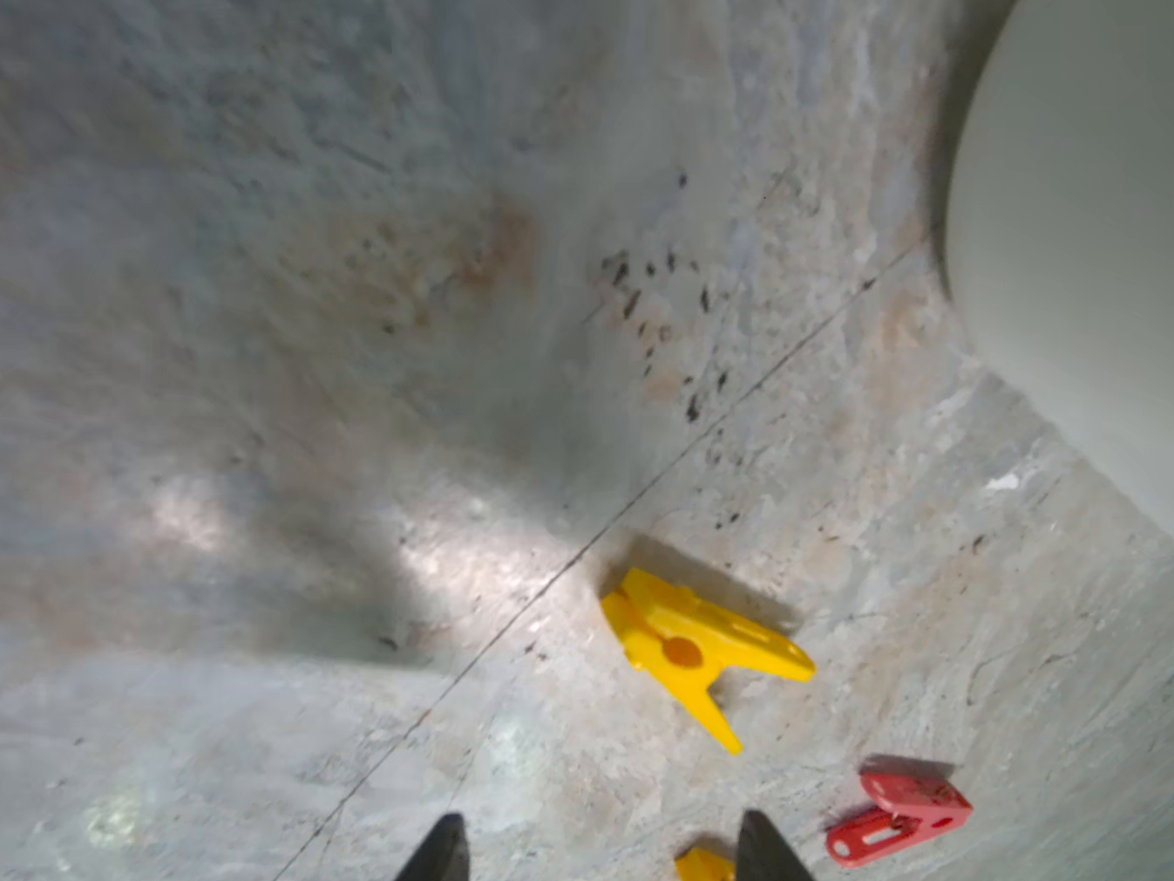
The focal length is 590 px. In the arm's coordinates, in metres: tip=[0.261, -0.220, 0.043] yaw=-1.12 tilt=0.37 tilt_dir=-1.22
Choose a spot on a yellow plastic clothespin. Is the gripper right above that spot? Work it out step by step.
Yellow plastic clothespin: pixel (681, 636)
Going straight down, the gripper lands at: (543, 679)
Offset right in the picture ~ 0.025 m
Offset up in the picture ~ 0.012 m
Picture right, in the arm's axes = (cos(yaw), sin(yaw)) = (cos(-1.12), sin(-1.12)) = (0.436, -0.900)
Picture up, in the arm's axes = (-sin(yaw), cos(yaw)) = (0.900, 0.436)
Move = offset right * picture right + offset up * picture up = 0.025 * (0.436, -0.900) + 0.012 * (0.900, 0.436) = (0.022, -0.017) m
Goal = tip + move = (0.261, -0.220) + (0.022, -0.017) = (0.283, -0.237) m
Distance to move = sqrt(0.022**2 + (-0.017)**2) = 0.028 m
Lined up (within 0.02 m)? 0.028 >= 0.02, so no
